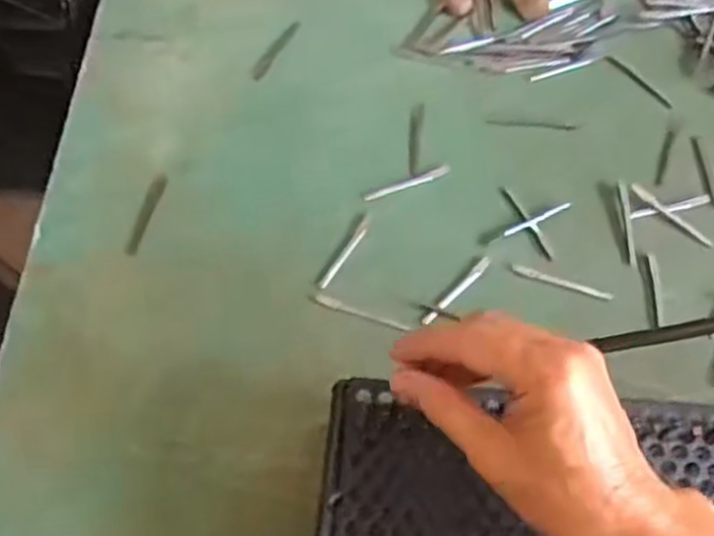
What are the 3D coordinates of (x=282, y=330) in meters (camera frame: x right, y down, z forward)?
(-0.048, 0.041, 0.516)

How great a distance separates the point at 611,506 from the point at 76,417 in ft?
1.043

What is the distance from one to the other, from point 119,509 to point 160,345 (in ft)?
0.347

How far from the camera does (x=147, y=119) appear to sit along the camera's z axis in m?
0.604

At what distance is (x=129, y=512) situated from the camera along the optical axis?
45.3 centimetres

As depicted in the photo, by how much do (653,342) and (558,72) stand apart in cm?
23.7

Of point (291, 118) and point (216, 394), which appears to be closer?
point (216, 394)

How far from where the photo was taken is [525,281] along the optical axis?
532mm

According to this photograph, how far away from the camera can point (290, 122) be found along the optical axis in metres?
0.610

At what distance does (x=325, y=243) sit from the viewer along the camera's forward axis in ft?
1.802

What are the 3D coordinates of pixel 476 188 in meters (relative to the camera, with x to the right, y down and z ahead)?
(0.086, -0.057, 0.574)

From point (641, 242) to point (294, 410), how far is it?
0.264 metres

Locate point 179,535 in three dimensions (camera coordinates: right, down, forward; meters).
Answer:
(-0.101, 0.153, 0.448)

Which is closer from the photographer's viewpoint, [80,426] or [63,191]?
[80,426]

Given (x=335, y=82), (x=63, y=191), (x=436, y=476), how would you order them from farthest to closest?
(x=335, y=82), (x=63, y=191), (x=436, y=476)

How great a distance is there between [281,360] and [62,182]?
0.683ft

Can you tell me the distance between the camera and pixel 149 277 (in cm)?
53.5

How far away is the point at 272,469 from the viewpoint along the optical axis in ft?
1.539

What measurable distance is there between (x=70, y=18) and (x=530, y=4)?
0.380 m

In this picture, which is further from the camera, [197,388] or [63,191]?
[63,191]

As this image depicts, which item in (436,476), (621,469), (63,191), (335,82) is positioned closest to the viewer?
(621,469)

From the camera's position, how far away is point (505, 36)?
2.131 feet

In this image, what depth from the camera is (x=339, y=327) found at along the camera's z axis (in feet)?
1.673
